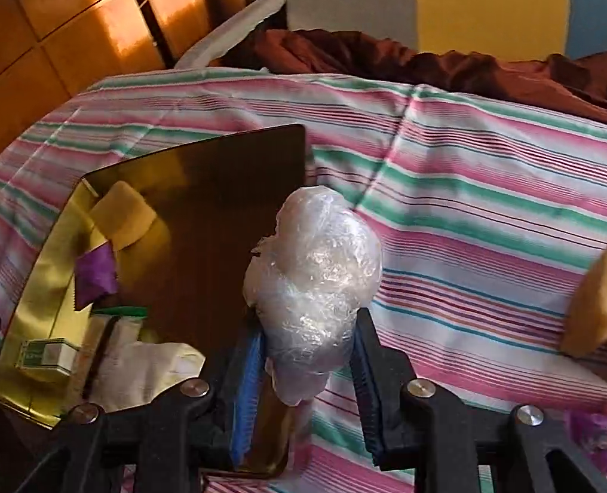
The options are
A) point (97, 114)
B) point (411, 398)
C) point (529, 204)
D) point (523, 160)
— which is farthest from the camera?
point (97, 114)

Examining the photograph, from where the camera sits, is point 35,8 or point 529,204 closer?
point 529,204

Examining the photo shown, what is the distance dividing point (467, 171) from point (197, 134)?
0.333 metres

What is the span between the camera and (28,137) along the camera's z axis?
67.0 cm

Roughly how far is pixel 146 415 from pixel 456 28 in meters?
0.958

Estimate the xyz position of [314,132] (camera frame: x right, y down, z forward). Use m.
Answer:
(0.012, -0.124, 0.386)

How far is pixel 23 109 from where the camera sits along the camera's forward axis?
0.738 metres

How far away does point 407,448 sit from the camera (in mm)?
65

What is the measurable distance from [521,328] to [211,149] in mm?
314

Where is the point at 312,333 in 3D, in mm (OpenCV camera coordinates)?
(3, 26, 108)

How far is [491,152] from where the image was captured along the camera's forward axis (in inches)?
12.45

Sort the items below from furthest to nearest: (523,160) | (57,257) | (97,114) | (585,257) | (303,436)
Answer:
(97,114) → (57,257) → (523,160) → (585,257) → (303,436)

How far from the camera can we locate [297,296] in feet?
0.360

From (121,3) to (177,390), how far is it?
1.284 m

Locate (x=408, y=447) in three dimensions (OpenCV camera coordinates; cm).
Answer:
(2.1, 4.2, 6.5)

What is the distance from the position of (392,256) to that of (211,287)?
5.92 inches

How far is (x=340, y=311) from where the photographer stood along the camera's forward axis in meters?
0.113

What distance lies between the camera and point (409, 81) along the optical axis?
0.434 metres

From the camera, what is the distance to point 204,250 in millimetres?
326

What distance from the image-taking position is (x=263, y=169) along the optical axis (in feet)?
1.178

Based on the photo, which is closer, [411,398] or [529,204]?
[411,398]

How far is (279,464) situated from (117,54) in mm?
1230

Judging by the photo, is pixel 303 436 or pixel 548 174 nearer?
pixel 303 436
